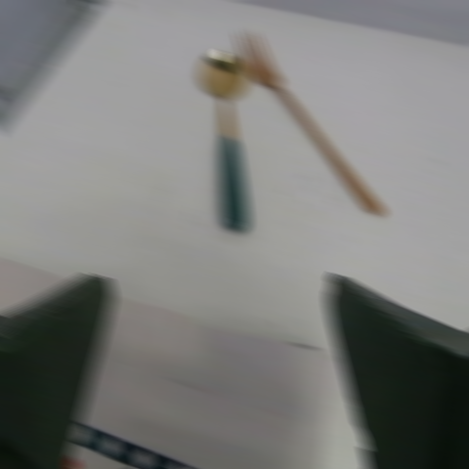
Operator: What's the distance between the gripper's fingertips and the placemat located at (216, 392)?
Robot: 0.095 meters
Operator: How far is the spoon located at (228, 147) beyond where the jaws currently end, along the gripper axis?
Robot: 0.165 meters
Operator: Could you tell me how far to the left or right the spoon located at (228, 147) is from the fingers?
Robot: right by 0.007 meters
